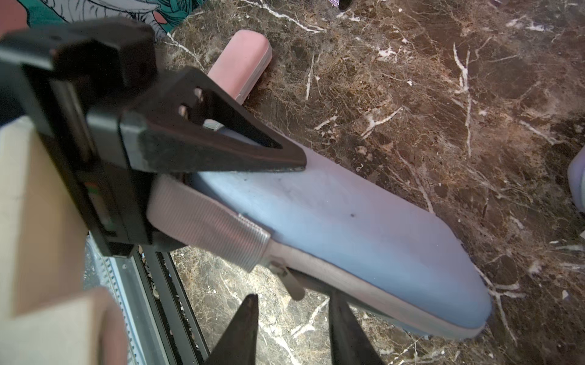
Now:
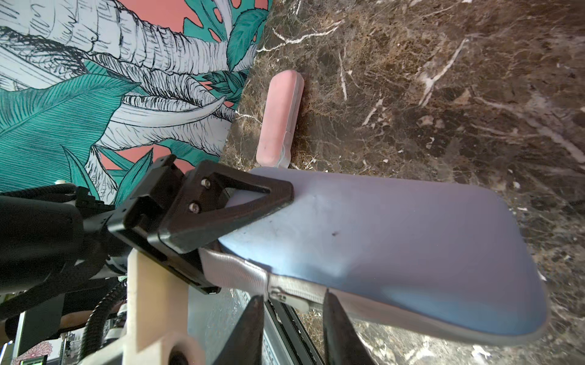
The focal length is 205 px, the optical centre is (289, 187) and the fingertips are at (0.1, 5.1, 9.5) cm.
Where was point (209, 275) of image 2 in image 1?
[163, 218]
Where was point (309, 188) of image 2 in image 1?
[317, 165]
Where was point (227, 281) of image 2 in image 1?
[194, 234]
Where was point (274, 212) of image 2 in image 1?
[283, 171]
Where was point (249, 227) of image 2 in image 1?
[251, 176]
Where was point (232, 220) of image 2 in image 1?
[239, 156]
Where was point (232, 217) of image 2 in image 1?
[241, 153]
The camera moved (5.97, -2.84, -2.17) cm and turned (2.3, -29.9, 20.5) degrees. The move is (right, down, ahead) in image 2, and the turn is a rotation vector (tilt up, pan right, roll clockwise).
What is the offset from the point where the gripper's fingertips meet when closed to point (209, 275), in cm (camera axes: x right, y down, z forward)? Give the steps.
Same point in image 1: (163, 218)
Lens distortion: small
Without the rotation = (163, 218) rotated by (-2.3, 29.9, -20.5) degrees = (298, 241)
Shift in x = 298 - 209 = 89 px
Pixels from centre = 298 - 289 = 9 px
Depth = (focal length * move right - pixels from centre * move ahead) / shift = (205 * 5.97 - 9 * (-2.17)) / 89 = (1223.85 - (-19.53)) / 89 = 1243.38 / 89 = 14.0 cm
Right of the camera: about -5.4 cm
Down from the camera: about 5.6 cm
Offset = (right, down, depth) - fingertips = (-5.4, 5.6, 14.0) - (0.1, 5.1, 9.5) = (-5.5, 0.5, 4.5) cm
Is that point where the fingertips would close? no
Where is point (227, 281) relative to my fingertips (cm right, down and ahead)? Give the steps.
Same point in image 1: (194, 234)
Lens distortion: small
Without the rotation = (194, 234) rotated by (-2.3, 29.9, -20.5) degrees = (327, 249)
Shift in x = 327 - 227 = 100 px
Pixels from centre = 327 - 289 = 38 px
Depth = (focal length * move right - pixels from centre * move ahead) / shift = (205 * 5.97 - 38 * (-2.17)) / 100 = (1223.85 - (-82.46)) / 100 = 1306.31 / 100 = 13.1 cm
Right of the camera: about -3.9 cm
Down from the camera: about 5.6 cm
Offset = (right, down, depth) - fingertips = (-3.9, 5.6, 13.1) - (0.1, 5.1, 9.5) = (-4.0, 0.5, 3.6) cm
Is that point where the fingertips would close? no
